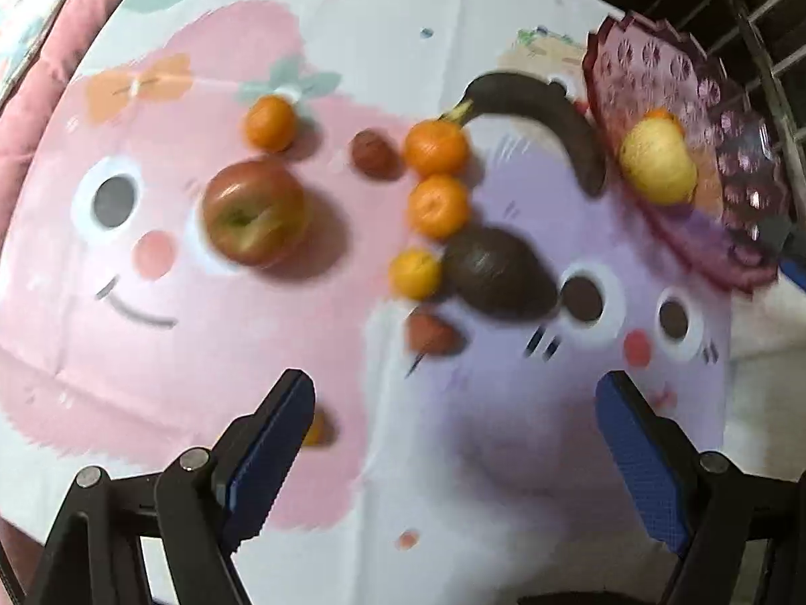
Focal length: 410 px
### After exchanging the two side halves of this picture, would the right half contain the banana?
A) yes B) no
B) no

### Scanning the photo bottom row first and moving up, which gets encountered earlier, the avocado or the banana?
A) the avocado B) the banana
A) the avocado

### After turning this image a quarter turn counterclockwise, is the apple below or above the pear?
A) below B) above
A) below

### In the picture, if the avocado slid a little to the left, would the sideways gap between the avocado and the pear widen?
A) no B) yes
B) yes

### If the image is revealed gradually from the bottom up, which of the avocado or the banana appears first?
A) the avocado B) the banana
A) the avocado

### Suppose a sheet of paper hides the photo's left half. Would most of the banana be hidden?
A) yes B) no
B) no

